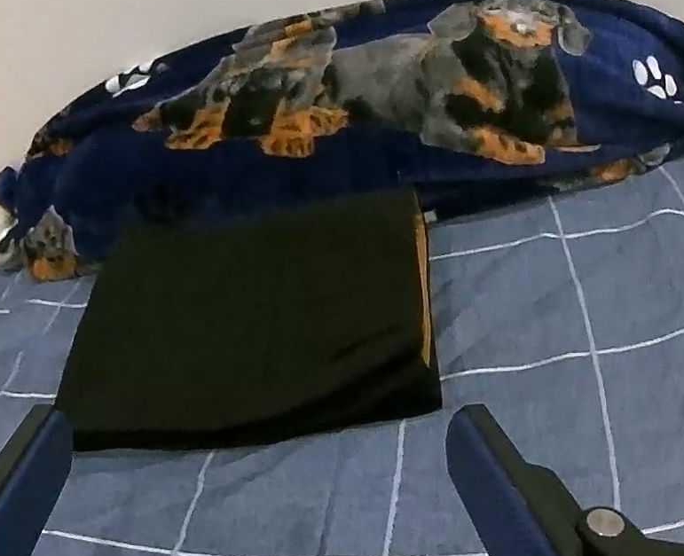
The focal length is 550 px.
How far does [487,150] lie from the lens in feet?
1.43

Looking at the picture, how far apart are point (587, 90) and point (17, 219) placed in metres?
0.70

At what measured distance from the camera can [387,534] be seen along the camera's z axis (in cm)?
27.7

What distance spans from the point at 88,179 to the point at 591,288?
1.600 ft

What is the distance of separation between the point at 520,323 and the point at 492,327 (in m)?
0.02

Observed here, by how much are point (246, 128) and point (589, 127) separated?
30.7cm

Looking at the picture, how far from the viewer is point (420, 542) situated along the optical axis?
0.27 meters

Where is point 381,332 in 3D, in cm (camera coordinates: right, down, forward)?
(2.5, 3.4, 33.9)

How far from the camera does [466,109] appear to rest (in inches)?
16.86

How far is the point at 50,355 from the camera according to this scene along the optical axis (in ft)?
1.53

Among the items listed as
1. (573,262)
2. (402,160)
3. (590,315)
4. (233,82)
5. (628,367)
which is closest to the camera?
(628,367)

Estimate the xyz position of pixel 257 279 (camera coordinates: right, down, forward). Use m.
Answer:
(-0.063, 0.001, 0.408)

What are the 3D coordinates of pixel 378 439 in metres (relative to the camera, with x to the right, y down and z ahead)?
(0.024, 0.099, 0.328)

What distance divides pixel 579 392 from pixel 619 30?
1.231 feet

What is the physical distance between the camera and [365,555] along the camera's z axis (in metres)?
0.27

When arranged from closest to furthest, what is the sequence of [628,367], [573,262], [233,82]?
[628,367] < [573,262] < [233,82]

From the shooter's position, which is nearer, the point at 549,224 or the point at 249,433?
the point at 249,433

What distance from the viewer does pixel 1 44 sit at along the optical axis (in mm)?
583

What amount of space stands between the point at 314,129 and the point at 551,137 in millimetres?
205

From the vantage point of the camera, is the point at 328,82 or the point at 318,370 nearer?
the point at 318,370

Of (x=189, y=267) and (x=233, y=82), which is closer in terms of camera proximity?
(x=189, y=267)

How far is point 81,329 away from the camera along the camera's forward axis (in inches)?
16.59

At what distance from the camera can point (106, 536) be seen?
305 millimetres
